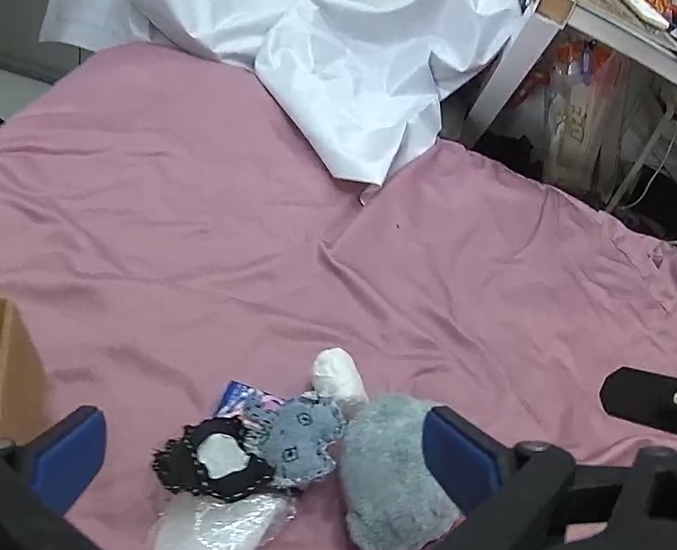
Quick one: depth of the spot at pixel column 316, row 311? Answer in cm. 45.8 cm
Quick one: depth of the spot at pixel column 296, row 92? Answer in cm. 64.5 cm
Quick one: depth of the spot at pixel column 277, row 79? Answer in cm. 65.9 cm
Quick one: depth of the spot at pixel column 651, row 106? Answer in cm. 94.2 cm
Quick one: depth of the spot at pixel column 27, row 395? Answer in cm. 29.3 cm
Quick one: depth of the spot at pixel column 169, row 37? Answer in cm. 71.1 cm
